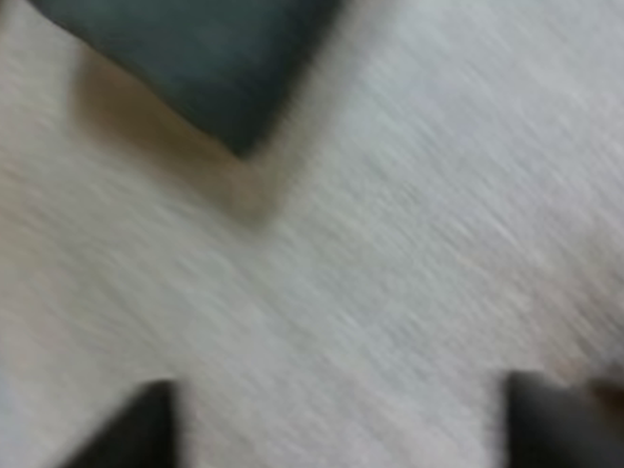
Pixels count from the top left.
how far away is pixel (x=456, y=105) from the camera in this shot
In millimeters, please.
Around 262 mm
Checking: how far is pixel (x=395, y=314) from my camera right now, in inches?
Around 10.5 in
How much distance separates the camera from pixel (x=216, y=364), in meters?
Around 0.310 m
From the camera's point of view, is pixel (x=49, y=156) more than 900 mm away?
Nope
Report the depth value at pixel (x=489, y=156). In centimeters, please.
Around 25.4 cm
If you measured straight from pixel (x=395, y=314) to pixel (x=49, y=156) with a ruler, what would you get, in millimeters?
Around 198 mm
